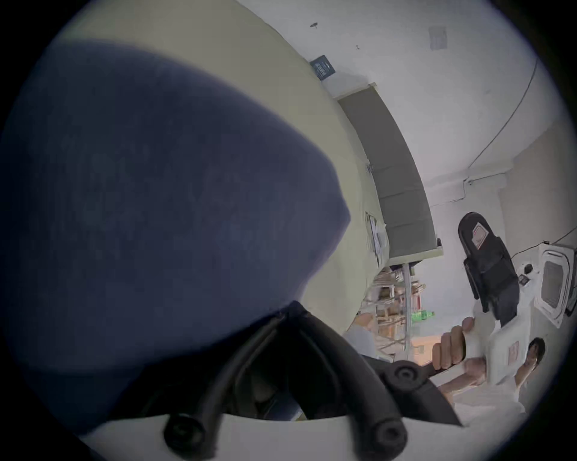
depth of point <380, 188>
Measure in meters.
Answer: 0.827 meters
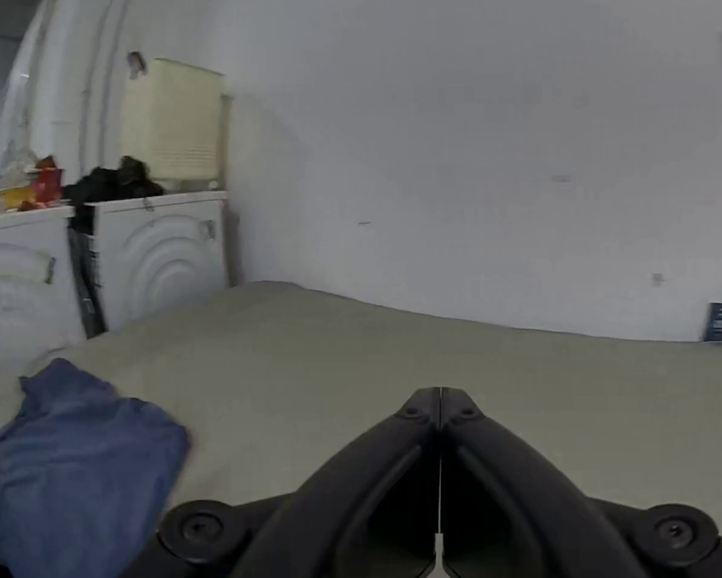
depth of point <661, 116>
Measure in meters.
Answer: 0.628 meters
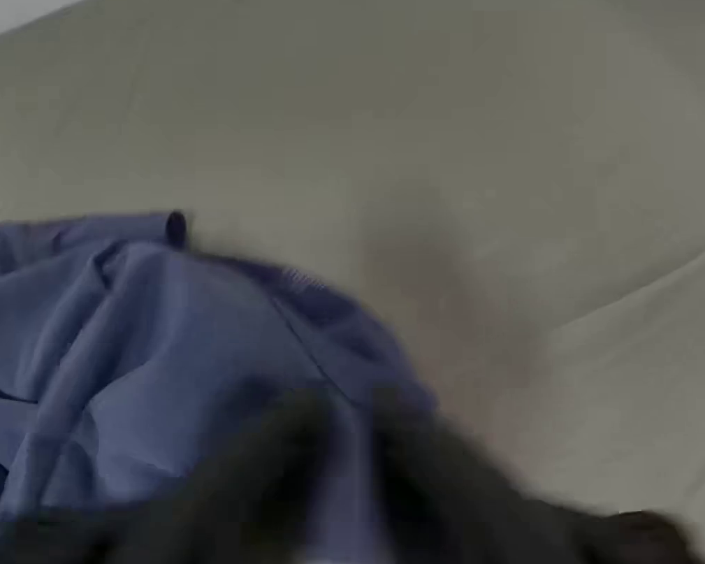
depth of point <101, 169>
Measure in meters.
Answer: 0.193 meters
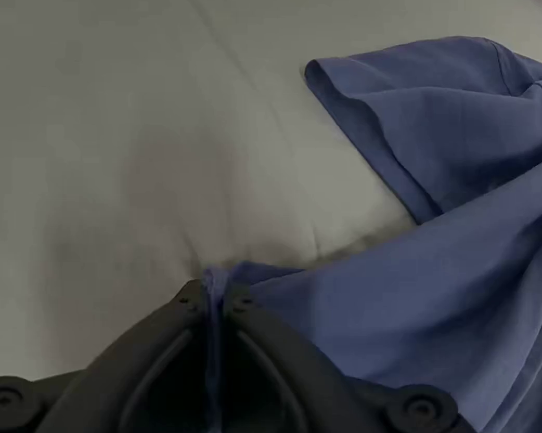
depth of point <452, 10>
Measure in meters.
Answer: 0.248 meters
